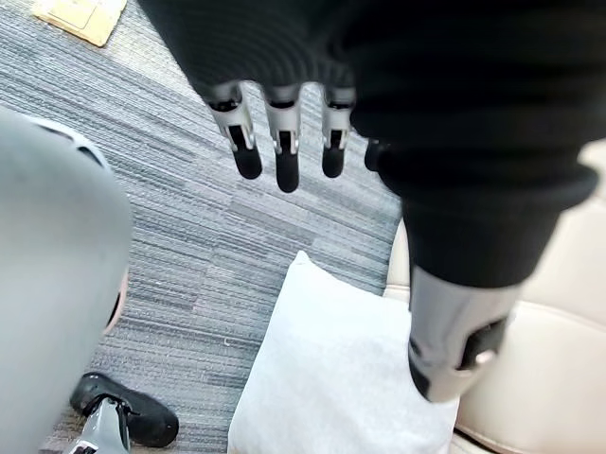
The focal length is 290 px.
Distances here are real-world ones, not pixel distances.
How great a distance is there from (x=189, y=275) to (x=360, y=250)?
15.71 inches

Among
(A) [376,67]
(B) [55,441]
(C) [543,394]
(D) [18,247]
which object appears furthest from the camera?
(B) [55,441]

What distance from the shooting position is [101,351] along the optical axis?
49.5 centimetres

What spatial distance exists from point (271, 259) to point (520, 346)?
453 millimetres

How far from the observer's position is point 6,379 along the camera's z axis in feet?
0.40

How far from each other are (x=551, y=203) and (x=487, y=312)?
1.08 inches

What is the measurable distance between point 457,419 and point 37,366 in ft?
1.62

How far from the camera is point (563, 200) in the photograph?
5.1 cm

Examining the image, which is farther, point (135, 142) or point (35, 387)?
point (135, 142)

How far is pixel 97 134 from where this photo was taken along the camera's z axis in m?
0.52

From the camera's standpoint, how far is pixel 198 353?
0.55 metres

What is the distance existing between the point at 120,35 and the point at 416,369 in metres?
0.74

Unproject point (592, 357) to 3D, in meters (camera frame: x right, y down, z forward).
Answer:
(0.380, 0.166, 0.387)

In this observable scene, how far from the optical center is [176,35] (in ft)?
0.22

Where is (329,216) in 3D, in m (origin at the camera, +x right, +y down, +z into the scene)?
(0.043, -0.046, 0.699)

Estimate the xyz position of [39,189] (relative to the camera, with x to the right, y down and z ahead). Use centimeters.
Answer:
(-12.1, -2.0, 12.8)

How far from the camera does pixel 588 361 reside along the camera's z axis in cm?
38.5

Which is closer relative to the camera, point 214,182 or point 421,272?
point 421,272

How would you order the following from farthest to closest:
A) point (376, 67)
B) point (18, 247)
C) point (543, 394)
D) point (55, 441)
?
1. point (55, 441)
2. point (543, 394)
3. point (18, 247)
4. point (376, 67)

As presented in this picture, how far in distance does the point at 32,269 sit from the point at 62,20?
0.64 meters

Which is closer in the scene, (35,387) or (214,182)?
(35,387)

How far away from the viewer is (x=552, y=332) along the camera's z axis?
0.39 m

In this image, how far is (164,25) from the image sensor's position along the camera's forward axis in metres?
0.07
